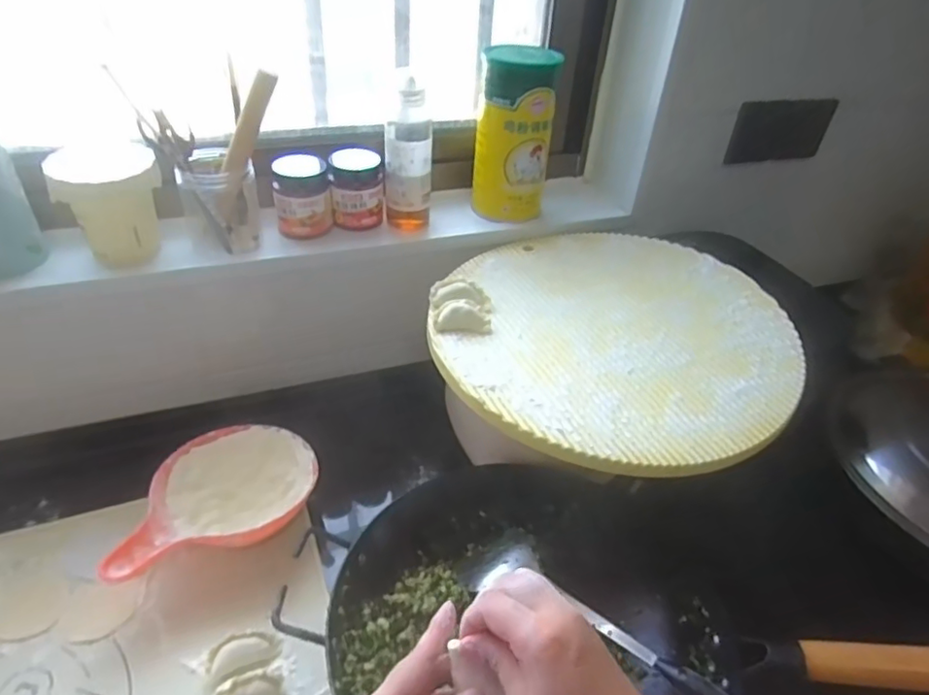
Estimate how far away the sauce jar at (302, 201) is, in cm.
74.8
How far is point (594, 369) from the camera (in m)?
0.64
